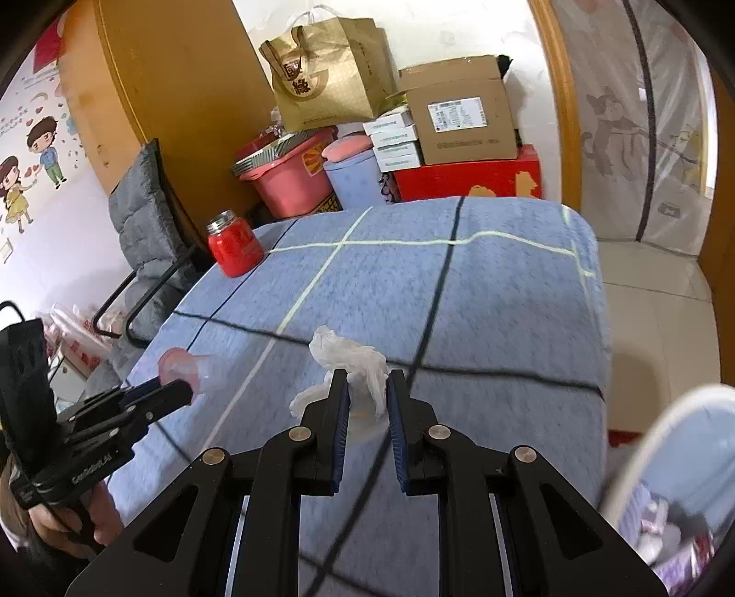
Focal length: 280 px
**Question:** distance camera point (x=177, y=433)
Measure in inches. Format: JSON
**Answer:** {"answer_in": 9.2}

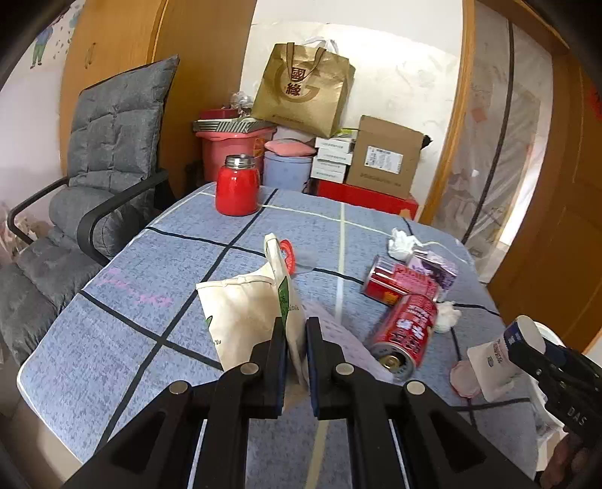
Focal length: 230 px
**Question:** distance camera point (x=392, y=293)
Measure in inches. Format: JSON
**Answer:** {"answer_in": 9.5}

